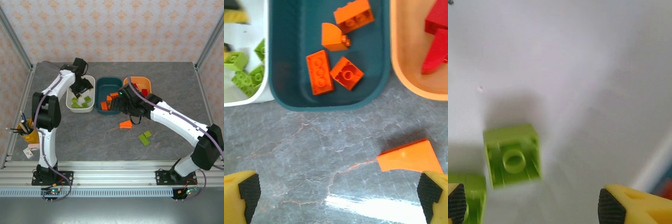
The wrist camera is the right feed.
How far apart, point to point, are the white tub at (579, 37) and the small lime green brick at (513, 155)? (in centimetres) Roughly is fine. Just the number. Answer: 8
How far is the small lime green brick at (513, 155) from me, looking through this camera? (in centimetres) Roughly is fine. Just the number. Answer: 14
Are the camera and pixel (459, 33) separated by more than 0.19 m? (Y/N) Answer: N
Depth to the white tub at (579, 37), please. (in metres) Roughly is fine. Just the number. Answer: 0.14
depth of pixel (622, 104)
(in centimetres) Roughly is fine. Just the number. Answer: 14
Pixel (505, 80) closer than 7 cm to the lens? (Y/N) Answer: N
